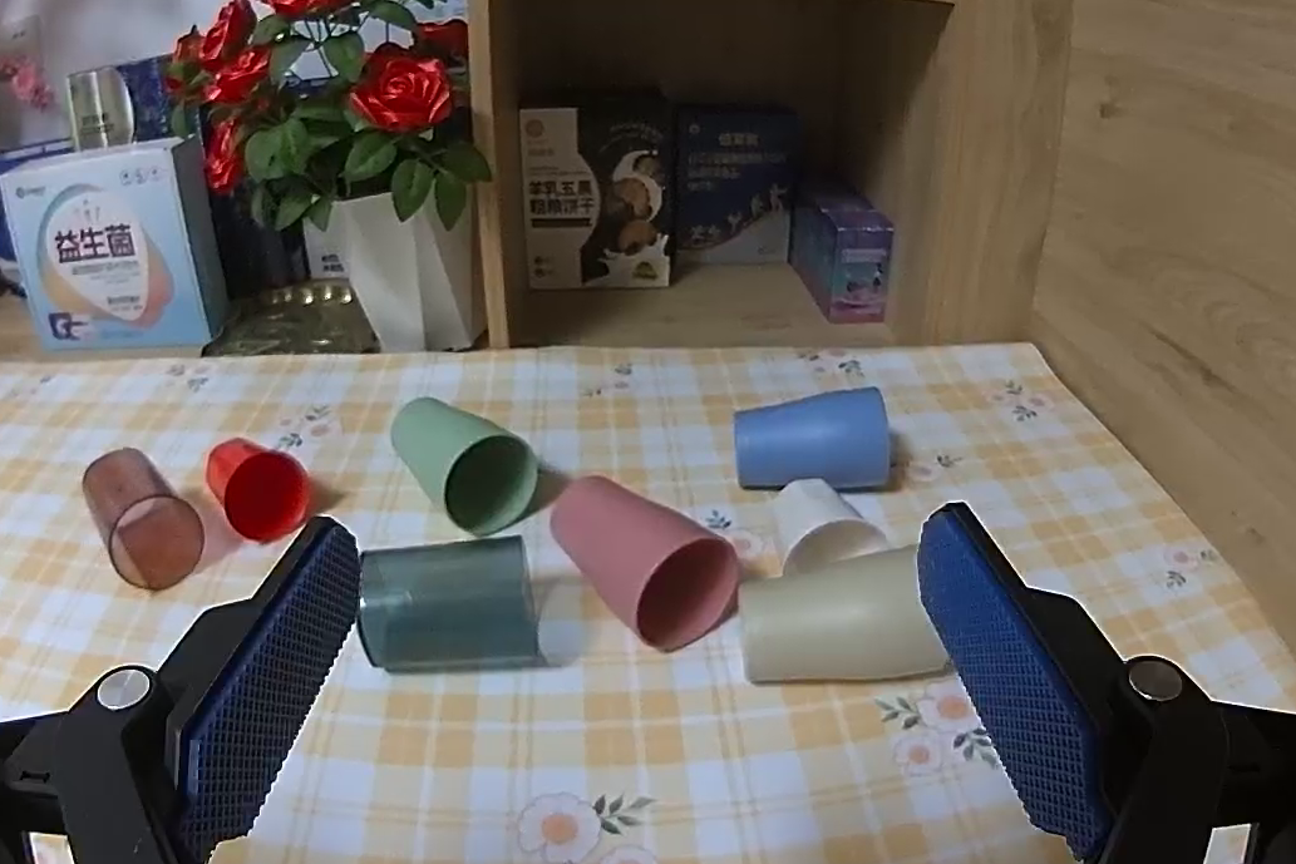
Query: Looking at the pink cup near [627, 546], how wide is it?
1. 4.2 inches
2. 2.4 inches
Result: 2. 2.4 inches
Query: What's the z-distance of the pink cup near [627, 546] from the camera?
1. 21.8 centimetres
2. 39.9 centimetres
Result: 2. 39.9 centimetres
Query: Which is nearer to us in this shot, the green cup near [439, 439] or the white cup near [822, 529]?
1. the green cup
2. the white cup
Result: 2. the white cup
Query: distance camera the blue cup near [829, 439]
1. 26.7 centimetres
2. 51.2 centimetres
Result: 2. 51.2 centimetres
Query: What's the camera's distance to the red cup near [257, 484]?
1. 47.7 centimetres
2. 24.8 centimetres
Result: 1. 47.7 centimetres
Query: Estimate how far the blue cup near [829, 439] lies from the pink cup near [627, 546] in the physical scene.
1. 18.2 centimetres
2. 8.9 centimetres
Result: 1. 18.2 centimetres
